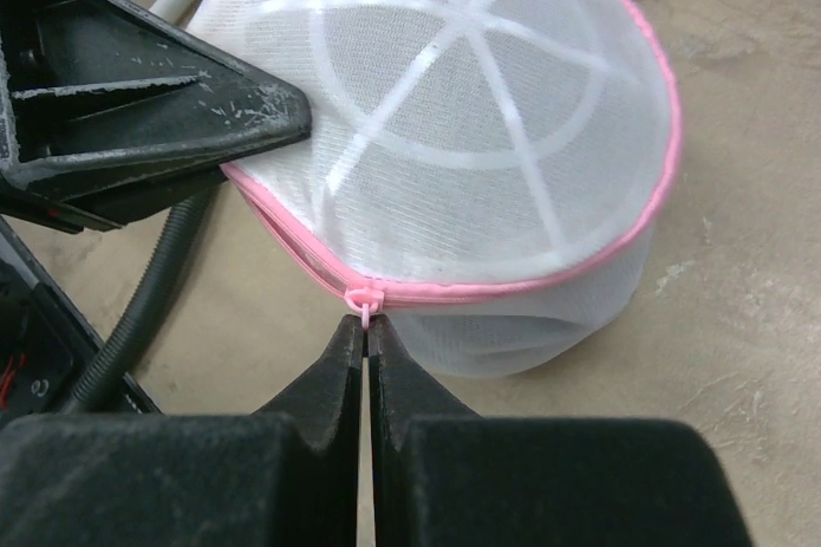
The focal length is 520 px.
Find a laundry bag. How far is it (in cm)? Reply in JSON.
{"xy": [463, 201], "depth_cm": 13.9}
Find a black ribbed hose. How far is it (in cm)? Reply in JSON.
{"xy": [123, 351], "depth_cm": 37.0}
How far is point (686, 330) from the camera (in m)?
0.230
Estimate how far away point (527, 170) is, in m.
0.139
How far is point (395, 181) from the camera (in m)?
0.141
